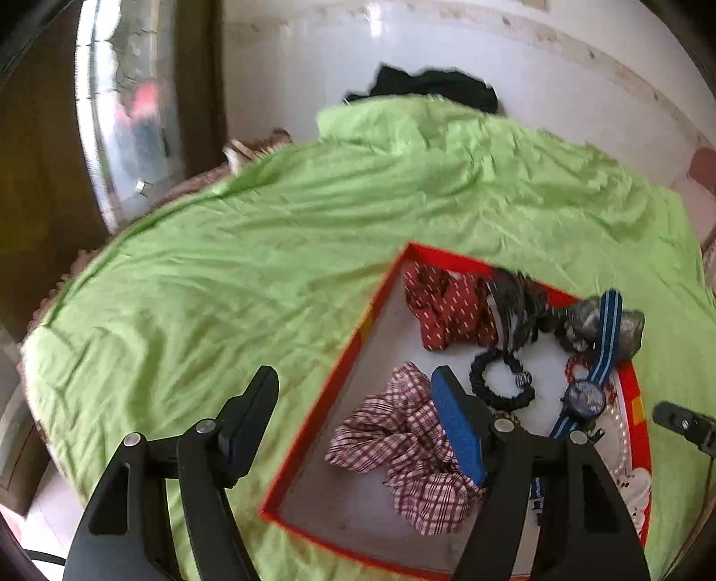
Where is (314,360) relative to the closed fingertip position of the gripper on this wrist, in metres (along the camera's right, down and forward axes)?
(-0.028, 0.008, 0.057)

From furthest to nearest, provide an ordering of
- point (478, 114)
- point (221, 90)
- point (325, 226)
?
point (221, 90)
point (478, 114)
point (325, 226)

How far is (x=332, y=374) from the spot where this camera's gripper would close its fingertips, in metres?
0.023

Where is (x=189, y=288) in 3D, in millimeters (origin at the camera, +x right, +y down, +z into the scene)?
(-150, -10, 218)

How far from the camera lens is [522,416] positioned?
0.501 ft

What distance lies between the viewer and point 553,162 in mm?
418

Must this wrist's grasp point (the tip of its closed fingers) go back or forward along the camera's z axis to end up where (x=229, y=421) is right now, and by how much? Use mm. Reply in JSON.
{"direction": "back", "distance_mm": 59}

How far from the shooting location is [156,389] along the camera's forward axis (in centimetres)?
14.1

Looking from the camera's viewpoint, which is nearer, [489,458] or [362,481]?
[489,458]

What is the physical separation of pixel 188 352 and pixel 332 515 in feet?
0.469

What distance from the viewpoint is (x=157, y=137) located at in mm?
597

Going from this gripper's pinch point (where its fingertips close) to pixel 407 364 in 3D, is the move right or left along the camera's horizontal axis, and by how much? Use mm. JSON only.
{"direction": "right", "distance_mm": 30}

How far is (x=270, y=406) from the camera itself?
0.096 m

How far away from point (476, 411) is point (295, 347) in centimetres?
14.3

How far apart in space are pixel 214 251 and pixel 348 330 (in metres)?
0.169

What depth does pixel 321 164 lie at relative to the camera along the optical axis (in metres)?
0.464

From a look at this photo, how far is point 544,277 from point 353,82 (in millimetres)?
825

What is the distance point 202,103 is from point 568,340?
1.156m

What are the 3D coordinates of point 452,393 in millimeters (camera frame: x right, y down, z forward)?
(34, 33, 90)

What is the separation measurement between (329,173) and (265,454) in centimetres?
44.0

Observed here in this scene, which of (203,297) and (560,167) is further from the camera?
(560,167)

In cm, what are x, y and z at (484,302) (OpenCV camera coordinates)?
(10.3, 0.2, 20.2)

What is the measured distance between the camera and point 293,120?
83.1 cm

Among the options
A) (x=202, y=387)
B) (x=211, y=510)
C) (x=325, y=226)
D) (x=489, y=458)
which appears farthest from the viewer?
(x=325, y=226)

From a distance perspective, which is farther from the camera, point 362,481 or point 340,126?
point 340,126

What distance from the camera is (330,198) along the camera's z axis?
39.2 cm

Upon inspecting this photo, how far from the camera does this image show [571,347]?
0.590 ft
